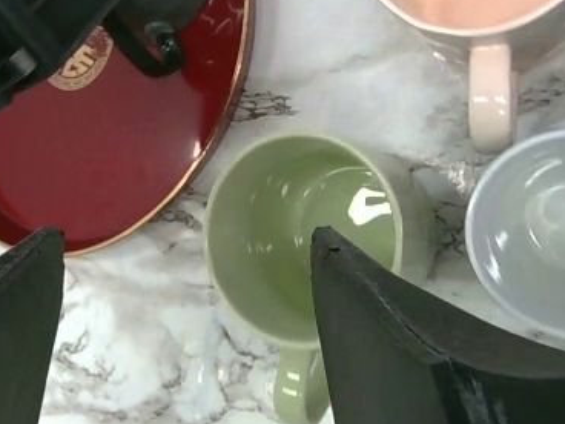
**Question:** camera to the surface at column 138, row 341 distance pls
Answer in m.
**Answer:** Approx. 0.387 metres

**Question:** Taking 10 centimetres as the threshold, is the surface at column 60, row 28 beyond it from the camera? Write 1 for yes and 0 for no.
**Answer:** 1

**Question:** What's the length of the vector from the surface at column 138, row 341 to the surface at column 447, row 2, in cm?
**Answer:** Approx. 27.0 centimetres

